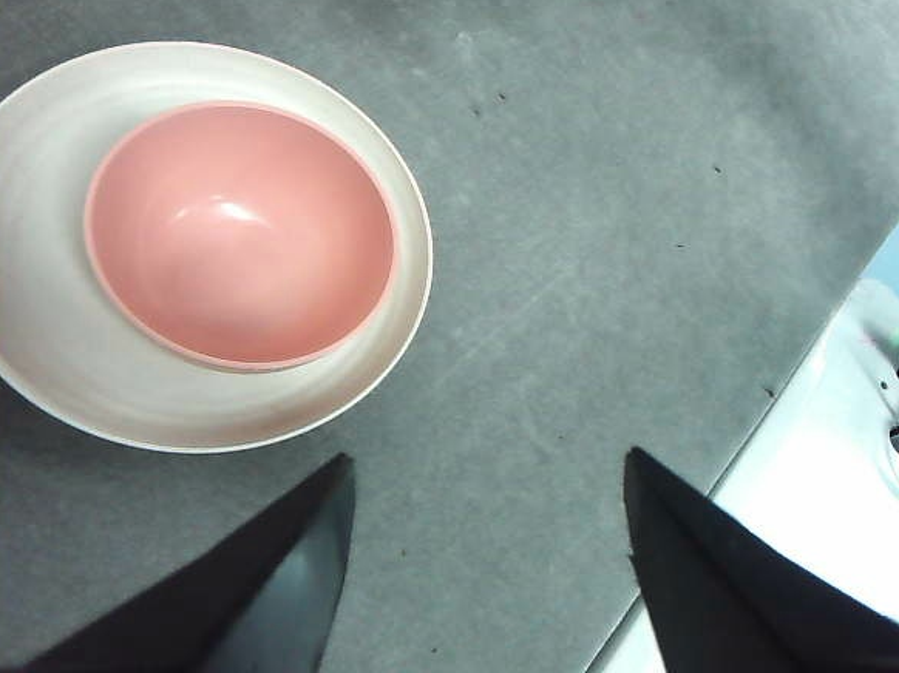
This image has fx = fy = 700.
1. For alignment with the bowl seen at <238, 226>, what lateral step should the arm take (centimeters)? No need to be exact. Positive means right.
-12
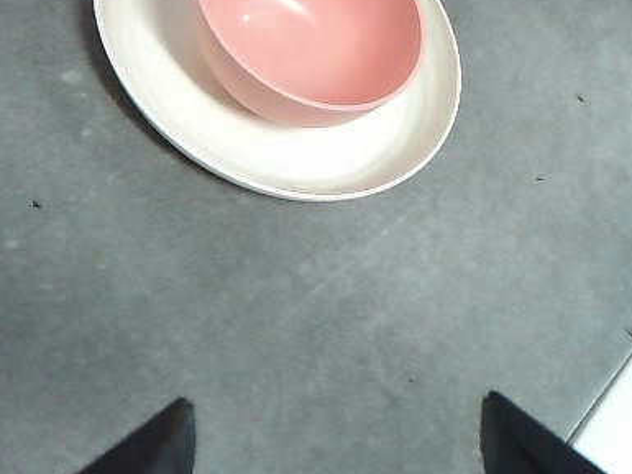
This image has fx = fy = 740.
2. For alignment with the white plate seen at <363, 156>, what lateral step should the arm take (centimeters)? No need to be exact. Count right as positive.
1
